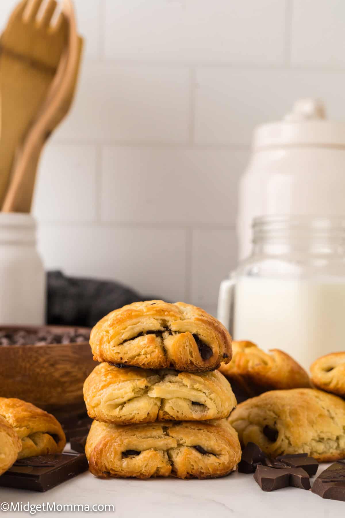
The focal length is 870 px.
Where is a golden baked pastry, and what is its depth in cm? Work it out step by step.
Location: (163, 450)
Endpoints: (85, 450), (240, 450)
Size in the image = 240 − 85 = 155 px
Actual size ≈ 8.8 cm
Depth = focal length × actual size / size in the image = 870 × 8.8 / 155 = 49.4 cm
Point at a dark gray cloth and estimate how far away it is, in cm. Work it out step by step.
Location: (84, 299)
Endpoints: (48, 301), (155, 297)
Size in the image = √((155 − 48)² + (301 − 297)²) = 107 px
Actual size ≈ 9.9 cm
Depth = focal length × actual size / size in the image = 870 × 9.9 / 107 = 80.5 cm
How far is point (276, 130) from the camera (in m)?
0.778
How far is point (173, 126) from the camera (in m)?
0.903
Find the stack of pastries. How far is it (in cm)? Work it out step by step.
Location: (159, 393)
Endpoints: (152, 300), (166, 476)
Size in the image = √((166 − 152)² + (476 − 300)²) = 177 px
Actual size ≈ 9.9 cm
Depth = focal length × actual size / size in the image = 870 × 9.9 / 177 = 48.7 cm
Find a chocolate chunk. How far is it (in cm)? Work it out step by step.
Location: (281, 478)
Endpoints: (254, 476), (308, 479)
Size in the image = √((308 − 254)² + (479 − 476)²) = 54 px
Actual size ≈ 3.0 cm
Depth = focal length × actual size / size in the image = 870 × 3.0 / 54 = 48.3 cm
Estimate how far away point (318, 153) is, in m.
0.761
